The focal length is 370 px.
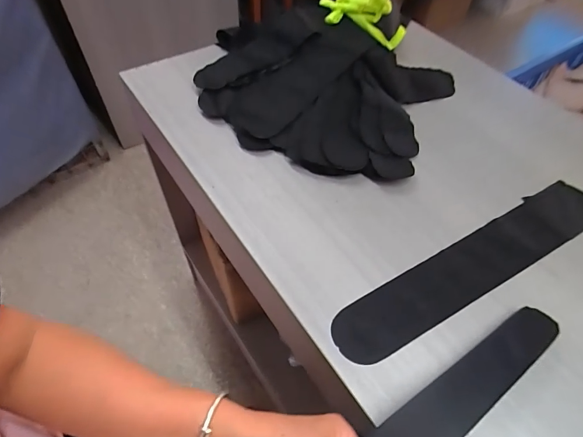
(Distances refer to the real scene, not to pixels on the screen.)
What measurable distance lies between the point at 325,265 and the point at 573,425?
27.9cm

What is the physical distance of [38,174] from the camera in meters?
1.206

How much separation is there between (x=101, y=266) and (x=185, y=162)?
897mm

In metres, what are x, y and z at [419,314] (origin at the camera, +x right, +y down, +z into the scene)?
(0.142, 0.107, 0.411)

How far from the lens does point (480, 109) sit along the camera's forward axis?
62.5 centimetres

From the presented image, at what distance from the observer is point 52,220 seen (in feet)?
4.240

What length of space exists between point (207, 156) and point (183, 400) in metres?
0.345

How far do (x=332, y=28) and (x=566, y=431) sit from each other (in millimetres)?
616

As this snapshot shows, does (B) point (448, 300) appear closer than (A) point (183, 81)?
Yes

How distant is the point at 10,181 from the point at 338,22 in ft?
3.631

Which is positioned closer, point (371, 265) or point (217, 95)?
point (371, 265)

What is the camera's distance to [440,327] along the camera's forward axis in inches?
15.90

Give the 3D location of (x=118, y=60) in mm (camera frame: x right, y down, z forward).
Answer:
(-546, -497, 1181)

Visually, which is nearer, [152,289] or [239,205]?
[239,205]

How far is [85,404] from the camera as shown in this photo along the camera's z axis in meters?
0.288

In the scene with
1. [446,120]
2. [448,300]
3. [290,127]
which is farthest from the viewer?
[446,120]

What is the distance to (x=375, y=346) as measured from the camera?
0.386m

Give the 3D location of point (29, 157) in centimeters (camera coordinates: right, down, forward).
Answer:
(-82.9, -19.1, 117.9)

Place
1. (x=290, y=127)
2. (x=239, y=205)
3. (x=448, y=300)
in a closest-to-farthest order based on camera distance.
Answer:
(x=448, y=300) → (x=239, y=205) → (x=290, y=127)

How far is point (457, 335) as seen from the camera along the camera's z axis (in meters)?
0.398

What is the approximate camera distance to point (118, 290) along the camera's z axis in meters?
1.199

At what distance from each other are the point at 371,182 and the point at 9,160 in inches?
45.84

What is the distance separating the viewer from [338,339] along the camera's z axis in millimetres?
389
